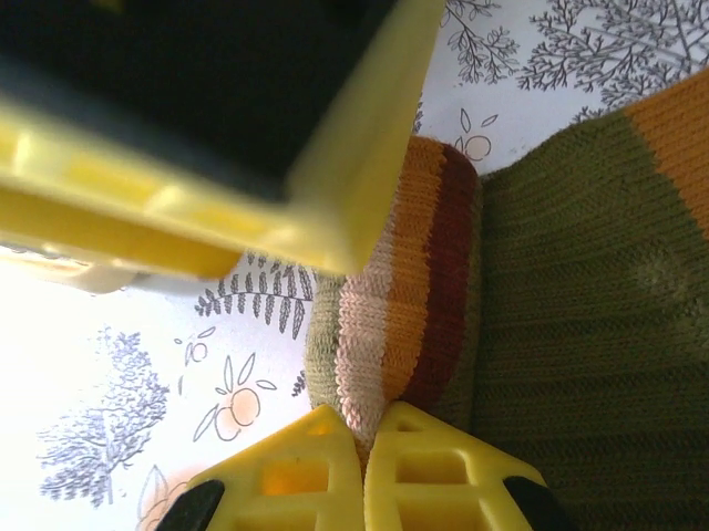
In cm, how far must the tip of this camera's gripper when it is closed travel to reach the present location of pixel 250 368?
5.0

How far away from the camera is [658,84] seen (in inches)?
4.20

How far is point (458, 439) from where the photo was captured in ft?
0.243

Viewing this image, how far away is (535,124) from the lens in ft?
0.378

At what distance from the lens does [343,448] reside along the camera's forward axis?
7.2cm

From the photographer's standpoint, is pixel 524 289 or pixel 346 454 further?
pixel 524 289

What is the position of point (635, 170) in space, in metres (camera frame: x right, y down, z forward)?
(0.057, -0.019, 0.088)

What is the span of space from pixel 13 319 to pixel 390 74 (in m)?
0.203

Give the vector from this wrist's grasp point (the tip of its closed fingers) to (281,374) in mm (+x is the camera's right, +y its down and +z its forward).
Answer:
(-23, -4, 32)

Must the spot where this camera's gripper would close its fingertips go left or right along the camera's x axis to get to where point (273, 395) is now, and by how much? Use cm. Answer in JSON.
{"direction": "left", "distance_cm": 2.6}

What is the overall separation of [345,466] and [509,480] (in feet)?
0.080

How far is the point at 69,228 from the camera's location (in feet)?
0.260

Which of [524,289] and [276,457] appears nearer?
[276,457]

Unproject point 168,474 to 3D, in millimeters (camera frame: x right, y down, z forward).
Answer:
(-58, 64, 132)

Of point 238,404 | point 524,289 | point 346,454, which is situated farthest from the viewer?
point 238,404

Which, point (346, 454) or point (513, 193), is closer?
point (346, 454)

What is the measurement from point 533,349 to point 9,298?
20.4cm

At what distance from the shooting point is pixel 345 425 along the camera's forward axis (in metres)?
0.080

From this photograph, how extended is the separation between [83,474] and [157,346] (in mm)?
50

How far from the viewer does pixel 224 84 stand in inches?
1.12

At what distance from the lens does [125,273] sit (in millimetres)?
142

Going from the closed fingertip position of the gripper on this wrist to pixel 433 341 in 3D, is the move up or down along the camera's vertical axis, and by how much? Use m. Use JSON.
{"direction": "up", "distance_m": 0.020}

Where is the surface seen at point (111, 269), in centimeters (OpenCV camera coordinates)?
(-7.9, 0.1, 13.8)

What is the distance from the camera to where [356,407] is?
81 mm

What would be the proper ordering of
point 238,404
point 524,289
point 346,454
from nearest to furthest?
point 346,454, point 524,289, point 238,404

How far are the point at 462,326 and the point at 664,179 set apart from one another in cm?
5.0

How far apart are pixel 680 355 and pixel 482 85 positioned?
84 mm
